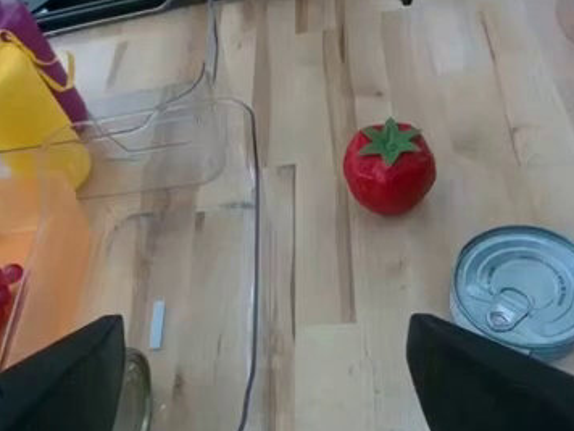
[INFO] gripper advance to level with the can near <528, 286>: 199 mm
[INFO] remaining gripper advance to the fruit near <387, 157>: 269 mm
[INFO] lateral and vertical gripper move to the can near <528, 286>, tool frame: right 180 mm and down 81 mm
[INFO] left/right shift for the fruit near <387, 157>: right 105 mm
